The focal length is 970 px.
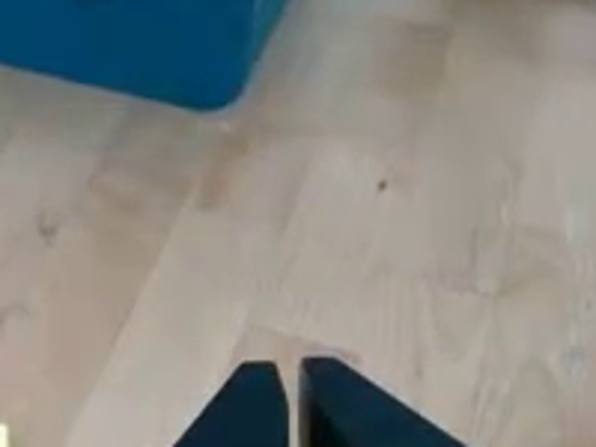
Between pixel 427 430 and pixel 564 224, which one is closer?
pixel 427 430

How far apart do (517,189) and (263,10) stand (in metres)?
0.144

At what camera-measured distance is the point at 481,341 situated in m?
0.397

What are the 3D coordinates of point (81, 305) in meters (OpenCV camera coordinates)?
(-0.090, 0.034, 0.394)

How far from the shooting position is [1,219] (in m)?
0.421

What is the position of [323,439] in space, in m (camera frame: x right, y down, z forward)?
(0.002, 0.020, 0.092)

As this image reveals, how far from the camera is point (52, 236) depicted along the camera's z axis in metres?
0.416

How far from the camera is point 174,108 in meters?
0.474

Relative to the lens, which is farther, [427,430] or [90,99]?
[90,99]

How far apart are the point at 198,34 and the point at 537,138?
169 millimetres

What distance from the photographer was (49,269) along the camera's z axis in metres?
0.405

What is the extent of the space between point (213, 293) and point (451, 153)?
0.138 meters

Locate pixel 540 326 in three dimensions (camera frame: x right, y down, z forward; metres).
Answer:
(0.097, 0.042, 0.404)

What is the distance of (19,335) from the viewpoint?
383 millimetres

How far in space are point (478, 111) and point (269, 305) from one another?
157mm

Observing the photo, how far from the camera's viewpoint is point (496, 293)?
41.4cm

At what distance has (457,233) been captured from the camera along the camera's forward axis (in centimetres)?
43.3

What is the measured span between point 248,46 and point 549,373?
0.196 metres

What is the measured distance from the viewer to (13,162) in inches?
17.44

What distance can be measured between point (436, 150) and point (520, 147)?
0.040 metres
